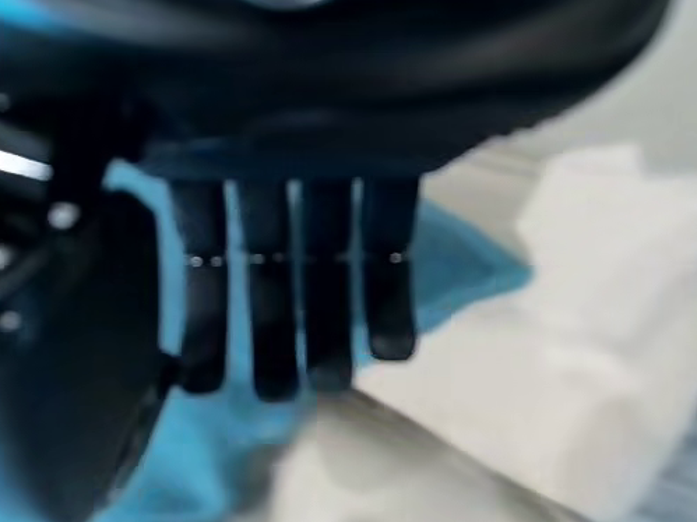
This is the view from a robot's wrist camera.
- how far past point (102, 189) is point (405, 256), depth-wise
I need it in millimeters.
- 67 millimetres.
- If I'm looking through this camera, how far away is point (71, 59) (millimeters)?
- 47 millimetres.
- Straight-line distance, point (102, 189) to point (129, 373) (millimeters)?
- 38 millimetres.
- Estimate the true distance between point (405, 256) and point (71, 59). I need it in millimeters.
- 98 millimetres.
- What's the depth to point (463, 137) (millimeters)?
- 70 millimetres.
